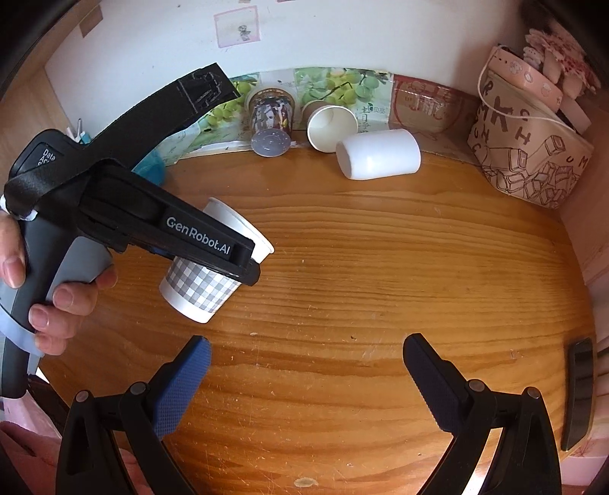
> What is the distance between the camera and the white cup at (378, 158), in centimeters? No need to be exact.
23 centimeters
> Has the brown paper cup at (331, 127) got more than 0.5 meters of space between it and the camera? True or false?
false
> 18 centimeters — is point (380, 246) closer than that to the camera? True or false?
false
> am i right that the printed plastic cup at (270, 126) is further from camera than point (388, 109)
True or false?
false
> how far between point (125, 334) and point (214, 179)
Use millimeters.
237 millimeters
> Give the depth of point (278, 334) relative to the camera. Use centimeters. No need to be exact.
19 centimeters
